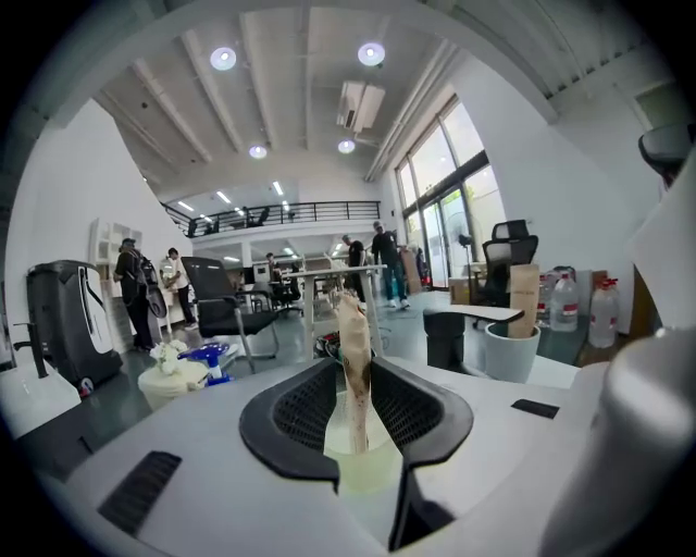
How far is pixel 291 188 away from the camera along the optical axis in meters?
5.274

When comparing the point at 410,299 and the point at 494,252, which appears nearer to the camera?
the point at 494,252

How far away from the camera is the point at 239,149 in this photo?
4.135m

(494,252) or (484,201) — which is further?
(484,201)

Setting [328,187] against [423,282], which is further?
[328,187]

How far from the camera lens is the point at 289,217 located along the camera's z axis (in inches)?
214.25

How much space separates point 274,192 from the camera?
5.170 m

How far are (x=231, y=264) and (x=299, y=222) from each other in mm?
3370

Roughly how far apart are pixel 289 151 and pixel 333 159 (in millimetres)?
1587

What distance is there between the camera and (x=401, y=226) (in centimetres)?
528.1

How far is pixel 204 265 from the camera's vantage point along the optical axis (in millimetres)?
1043

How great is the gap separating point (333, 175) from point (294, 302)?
4.666 metres

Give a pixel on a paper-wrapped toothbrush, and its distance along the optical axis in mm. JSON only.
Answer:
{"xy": [351, 337], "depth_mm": 93}

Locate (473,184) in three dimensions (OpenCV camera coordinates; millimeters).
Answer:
(2398, -1828, 2571)

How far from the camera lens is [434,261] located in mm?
4194

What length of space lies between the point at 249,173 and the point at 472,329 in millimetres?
7062

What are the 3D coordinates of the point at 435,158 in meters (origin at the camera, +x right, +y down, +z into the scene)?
(2.129, -3.030, 3.415)

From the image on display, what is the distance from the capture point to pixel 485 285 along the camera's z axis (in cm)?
143.9
